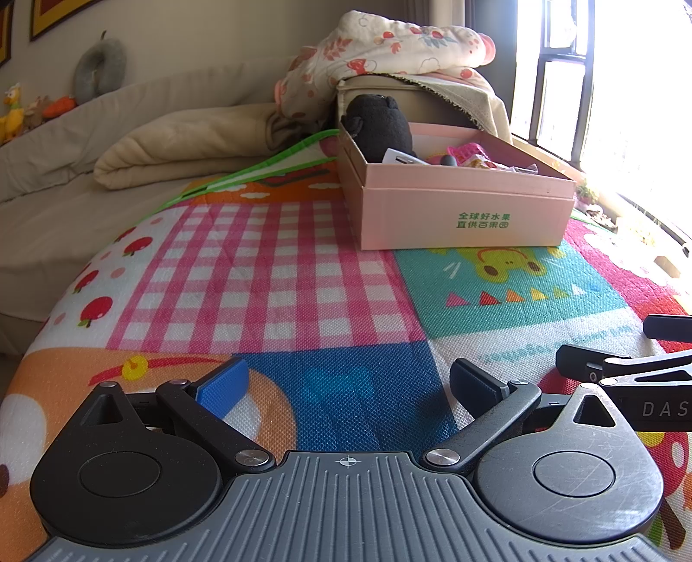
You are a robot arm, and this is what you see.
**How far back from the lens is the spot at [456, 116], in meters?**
Depth: 0.386 meters.

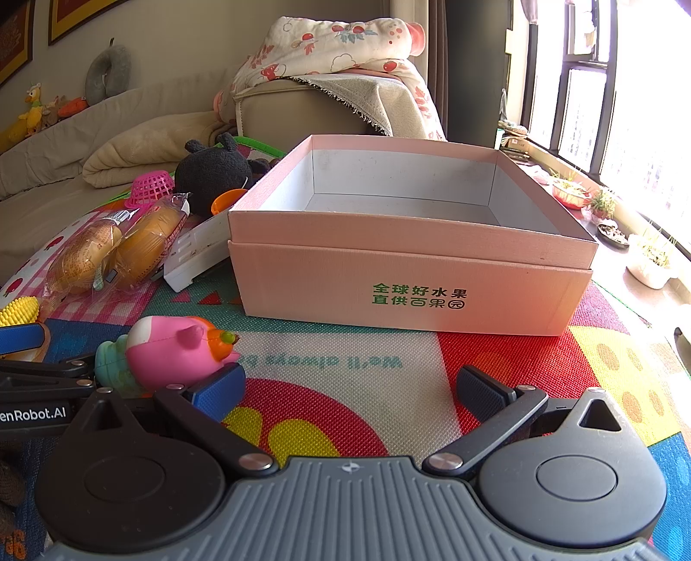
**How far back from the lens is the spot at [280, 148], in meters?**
Depth: 0.418 meters.

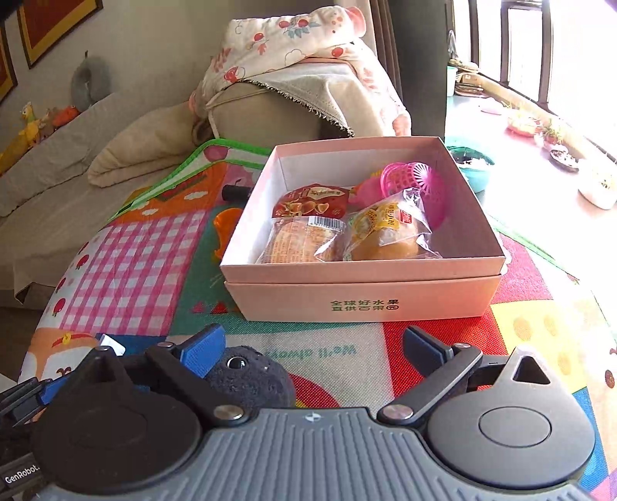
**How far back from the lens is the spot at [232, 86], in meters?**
Depth: 0.415 meters.

